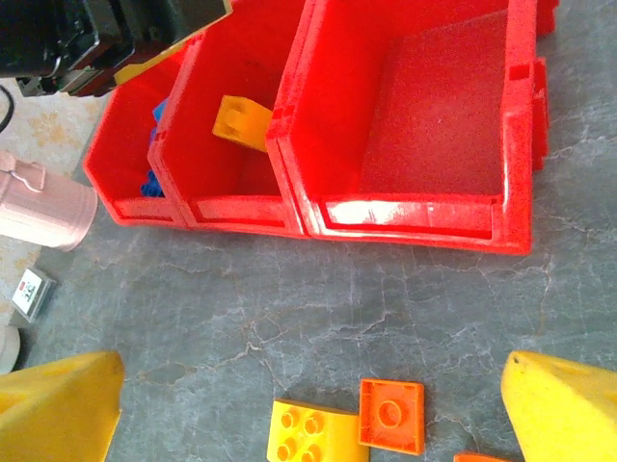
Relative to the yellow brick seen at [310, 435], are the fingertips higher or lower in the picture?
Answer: higher
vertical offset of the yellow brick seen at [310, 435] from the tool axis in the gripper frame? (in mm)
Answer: down 113 millimetres
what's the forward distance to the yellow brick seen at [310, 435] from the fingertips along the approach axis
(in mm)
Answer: about 61 millimetres
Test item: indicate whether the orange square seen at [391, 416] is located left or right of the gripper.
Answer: right
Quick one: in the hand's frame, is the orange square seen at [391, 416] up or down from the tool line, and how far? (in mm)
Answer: down 99 millimetres
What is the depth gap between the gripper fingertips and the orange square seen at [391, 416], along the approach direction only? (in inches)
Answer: about 2.5 inches
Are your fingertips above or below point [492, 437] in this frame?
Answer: above
